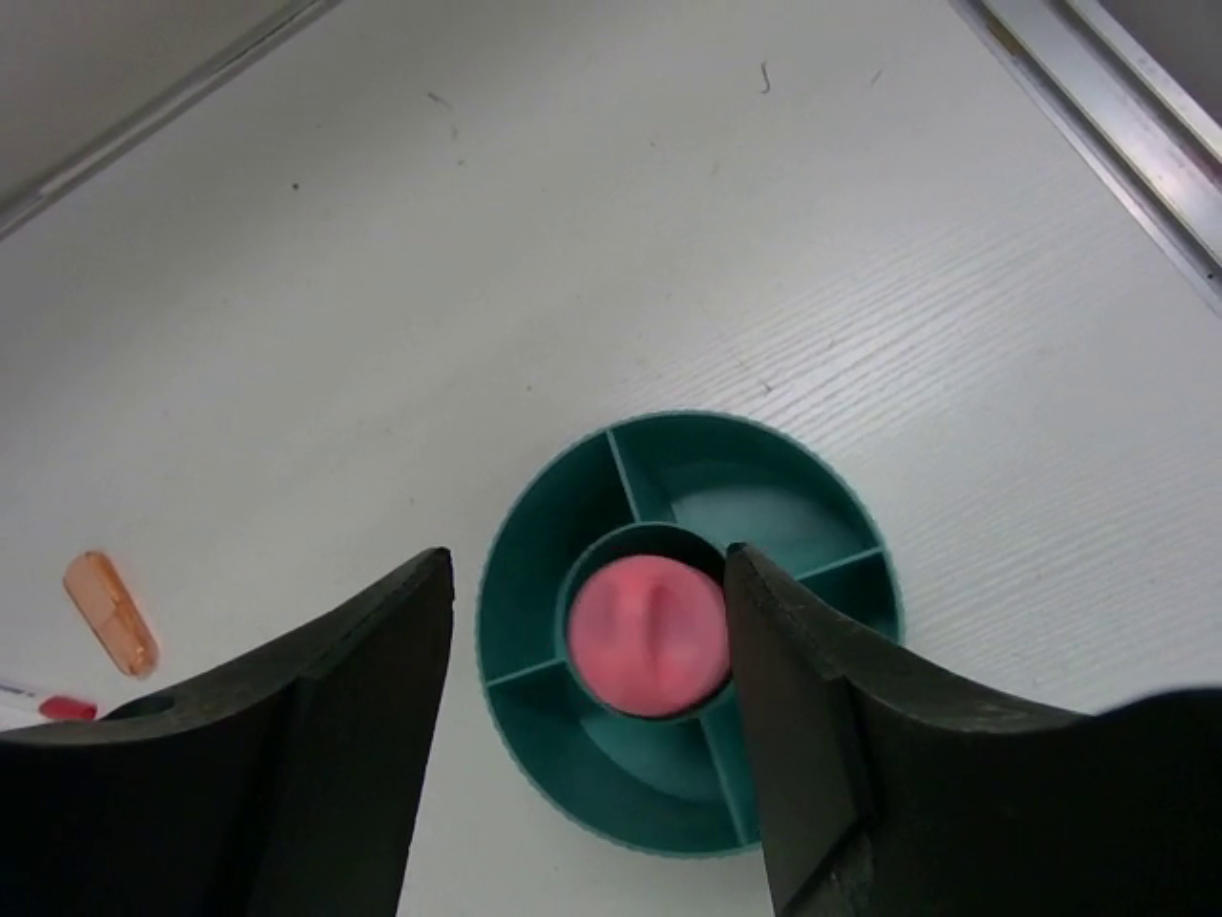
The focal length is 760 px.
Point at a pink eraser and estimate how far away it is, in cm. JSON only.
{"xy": [646, 619], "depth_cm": 19.5}
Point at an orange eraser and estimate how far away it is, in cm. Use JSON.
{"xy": [96, 587], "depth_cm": 43.8}
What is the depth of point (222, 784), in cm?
6.2
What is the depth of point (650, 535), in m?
0.242
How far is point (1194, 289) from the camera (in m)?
0.324
